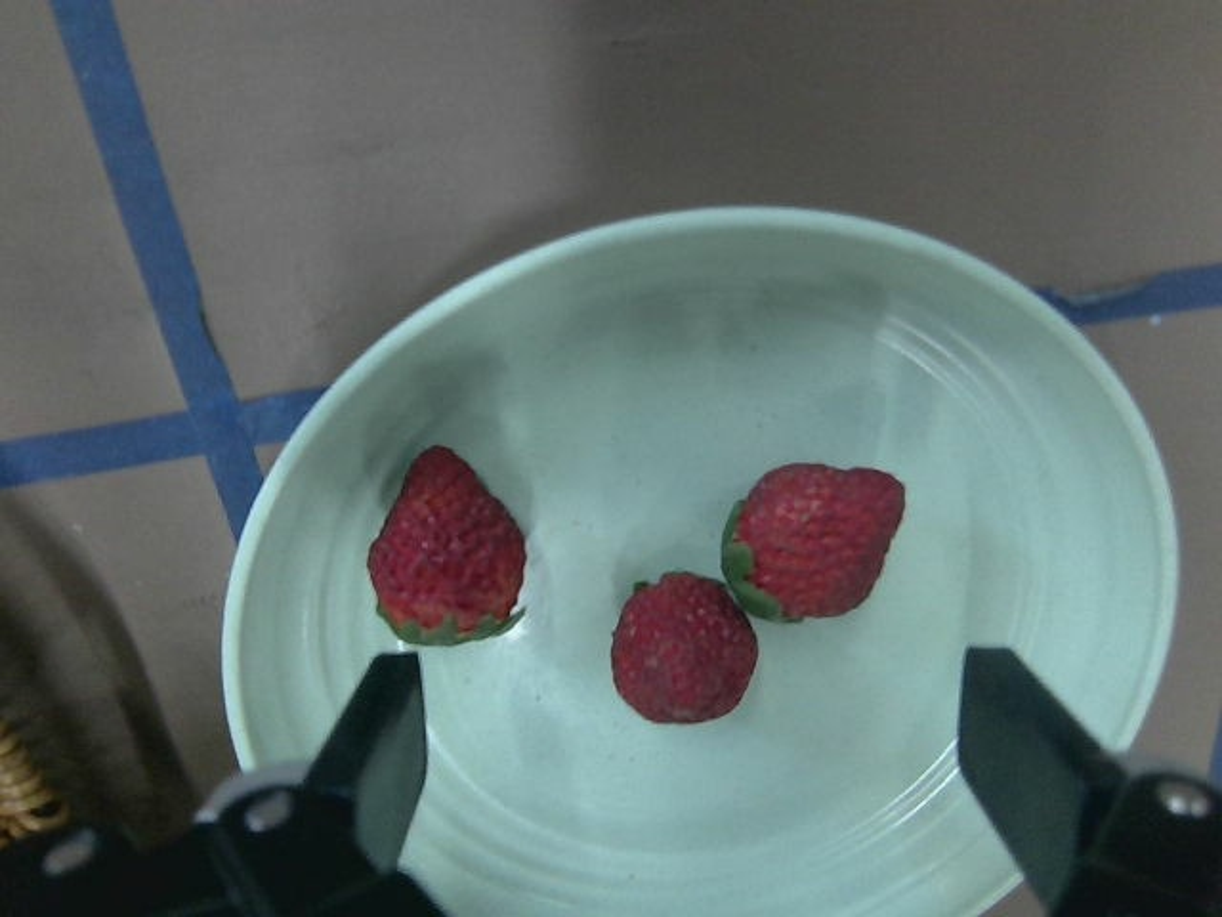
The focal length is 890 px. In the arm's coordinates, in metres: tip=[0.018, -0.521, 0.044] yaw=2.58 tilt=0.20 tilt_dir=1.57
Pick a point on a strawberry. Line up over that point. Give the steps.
Strawberry: pixel (447, 553)
Where the gripper would land: (664, 572)
Offset right in the picture ≈ -0.043 m
Offset up in the picture ≈ 0.016 m
Picture right, in the arm's axes = (cos(yaw), sin(yaw)) = (cos(2.58), sin(2.58)) = (-0.846, 0.533)
Picture up, in the arm's axes = (-sin(yaw), cos(yaw)) = (-0.533, -0.846)
Move = offset right × picture right + offset up × picture up = -0.043 × (-0.846, 0.533) + 0.016 × (-0.533, -0.846) = (0.028, -0.036) m
New position = tip + move = (0.018, -0.521) + (0.028, -0.036) = (0.046, -0.557) m
Length of the move = √(0.028² + (-0.036)²) = 0.046 m
Lined up to begin with (within 0.02 m)? 0.046 ≥ 0.02, so no
